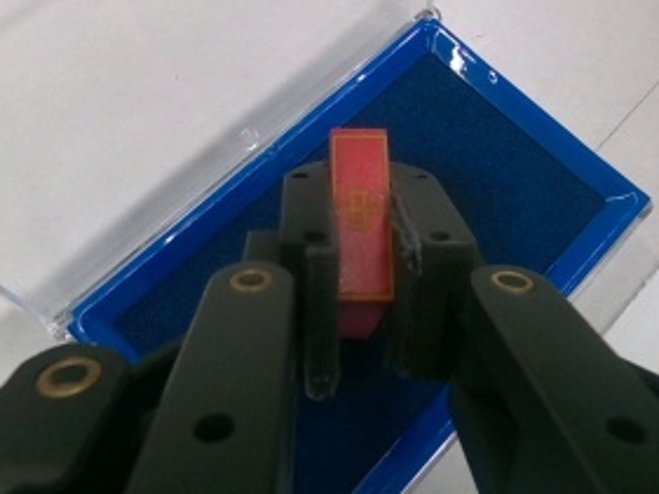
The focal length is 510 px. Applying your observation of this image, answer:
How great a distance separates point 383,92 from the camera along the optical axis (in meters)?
0.146

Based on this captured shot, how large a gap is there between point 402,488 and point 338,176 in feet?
0.231

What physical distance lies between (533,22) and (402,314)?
13.5 cm

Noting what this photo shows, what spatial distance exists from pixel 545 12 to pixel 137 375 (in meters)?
0.178

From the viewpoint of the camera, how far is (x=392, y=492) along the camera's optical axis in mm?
112

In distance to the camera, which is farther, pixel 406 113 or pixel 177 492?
pixel 406 113

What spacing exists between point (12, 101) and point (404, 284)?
0.134m

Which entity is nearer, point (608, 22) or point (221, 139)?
point (221, 139)

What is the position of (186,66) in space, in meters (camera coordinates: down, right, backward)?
(-0.057, -0.045, -0.160)

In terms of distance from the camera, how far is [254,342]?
6.5 cm

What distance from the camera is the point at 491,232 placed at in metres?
0.135

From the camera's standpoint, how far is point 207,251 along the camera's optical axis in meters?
0.128

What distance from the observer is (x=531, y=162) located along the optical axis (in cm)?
14.2

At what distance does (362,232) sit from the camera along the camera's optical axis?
102 mm

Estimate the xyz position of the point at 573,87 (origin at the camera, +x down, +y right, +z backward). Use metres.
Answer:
(-0.052, 0.080, -0.168)

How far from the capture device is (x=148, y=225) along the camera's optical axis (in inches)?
5.62

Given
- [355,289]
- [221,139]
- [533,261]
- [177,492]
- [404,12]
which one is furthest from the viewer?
[404,12]

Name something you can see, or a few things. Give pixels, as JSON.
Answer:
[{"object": "blue-lined clear plastic case", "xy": [526, 174]}]
